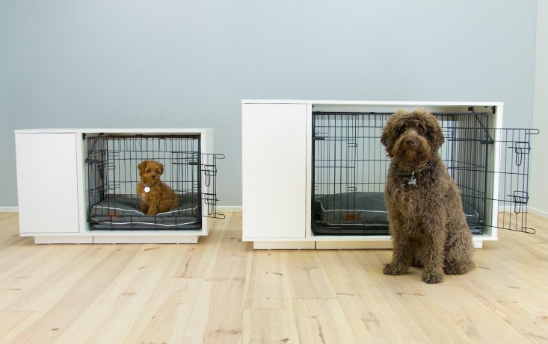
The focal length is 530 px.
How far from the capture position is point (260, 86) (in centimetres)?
446

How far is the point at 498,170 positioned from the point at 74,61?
3.37 metres

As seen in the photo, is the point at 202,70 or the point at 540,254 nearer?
the point at 540,254

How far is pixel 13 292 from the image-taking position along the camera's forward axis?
250 cm

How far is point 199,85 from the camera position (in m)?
4.44

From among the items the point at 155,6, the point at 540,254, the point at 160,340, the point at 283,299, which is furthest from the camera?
the point at 155,6

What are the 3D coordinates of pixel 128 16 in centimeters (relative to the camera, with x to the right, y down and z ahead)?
(-120, -129, 436)

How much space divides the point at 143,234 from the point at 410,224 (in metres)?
1.71

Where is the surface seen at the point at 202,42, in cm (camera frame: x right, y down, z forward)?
(-59, -108, 441)

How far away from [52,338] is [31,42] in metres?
3.18

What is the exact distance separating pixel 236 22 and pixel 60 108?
1.64 meters

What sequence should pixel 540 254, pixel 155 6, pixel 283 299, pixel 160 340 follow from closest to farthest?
pixel 160 340
pixel 283 299
pixel 540 254
pixel 155 6

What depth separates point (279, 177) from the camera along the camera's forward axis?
3232mm

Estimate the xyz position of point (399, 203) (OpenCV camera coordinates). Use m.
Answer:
(0.63, 0.16, 2.66)

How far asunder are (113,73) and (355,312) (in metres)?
3.09

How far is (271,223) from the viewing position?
3258 millimetres

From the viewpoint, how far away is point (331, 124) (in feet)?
14.6

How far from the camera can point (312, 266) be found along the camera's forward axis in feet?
9.66

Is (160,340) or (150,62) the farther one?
(150,62)

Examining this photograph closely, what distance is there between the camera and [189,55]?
4414mm

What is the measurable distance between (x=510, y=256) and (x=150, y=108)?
2959 mm

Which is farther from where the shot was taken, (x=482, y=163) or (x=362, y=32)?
(x=362, y=32)

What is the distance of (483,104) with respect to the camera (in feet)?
10.5
